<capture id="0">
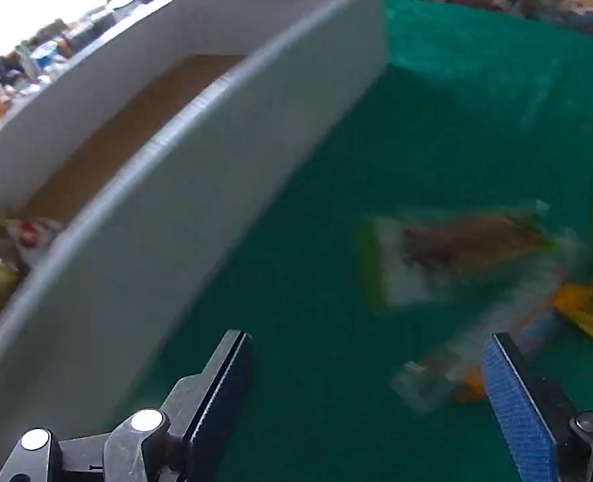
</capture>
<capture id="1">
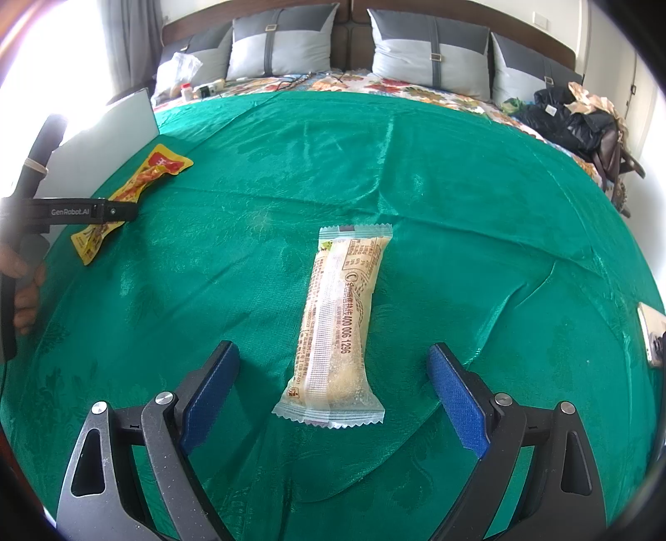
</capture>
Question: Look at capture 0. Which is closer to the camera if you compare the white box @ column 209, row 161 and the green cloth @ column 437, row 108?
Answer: The white box, by the look of it.

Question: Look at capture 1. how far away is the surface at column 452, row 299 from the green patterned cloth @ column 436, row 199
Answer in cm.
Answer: Roughly 9.3 centimeters in a straight line.

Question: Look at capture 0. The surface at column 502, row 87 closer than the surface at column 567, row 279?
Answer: no

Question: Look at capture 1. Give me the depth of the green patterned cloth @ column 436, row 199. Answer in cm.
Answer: Maybe 18.7 centimeters.

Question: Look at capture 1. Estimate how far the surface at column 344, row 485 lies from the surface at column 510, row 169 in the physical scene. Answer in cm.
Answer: Best guess: 34.0 centimeters.

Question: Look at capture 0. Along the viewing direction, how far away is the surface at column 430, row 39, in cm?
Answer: The camera is 43.6 centimeters from the surface at column 430, row 39.

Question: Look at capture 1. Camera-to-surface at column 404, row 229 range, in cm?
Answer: About 16.5 centimeters.

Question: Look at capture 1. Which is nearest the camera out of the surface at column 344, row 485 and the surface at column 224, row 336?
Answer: The surface at column 344, row 485 is the nearer one.

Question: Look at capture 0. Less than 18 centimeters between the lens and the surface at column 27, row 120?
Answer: no

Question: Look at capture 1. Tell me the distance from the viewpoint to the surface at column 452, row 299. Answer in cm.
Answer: Looks like 13.3 centimeters.

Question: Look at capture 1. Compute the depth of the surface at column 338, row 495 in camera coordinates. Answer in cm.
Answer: 7.7 centimeters from the camera.

